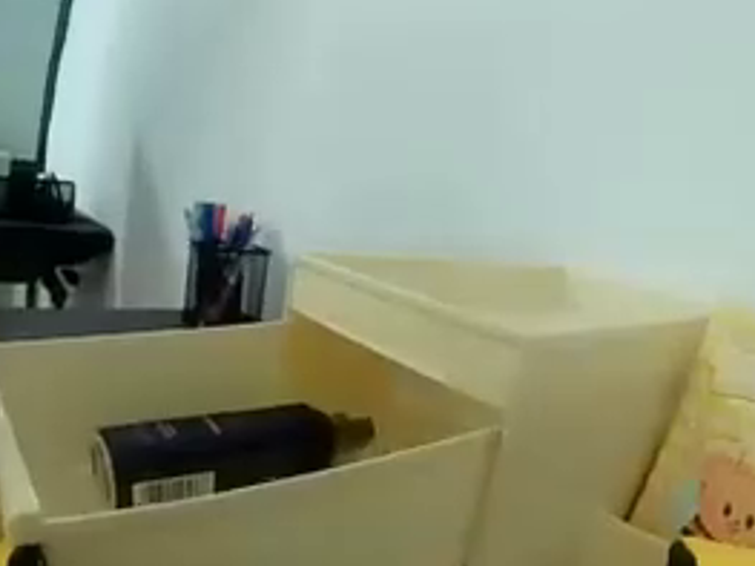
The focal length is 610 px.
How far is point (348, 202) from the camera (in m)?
0.603
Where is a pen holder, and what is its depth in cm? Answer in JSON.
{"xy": [225, 294], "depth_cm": 63.9}
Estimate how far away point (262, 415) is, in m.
0.226
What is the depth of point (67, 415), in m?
0.212
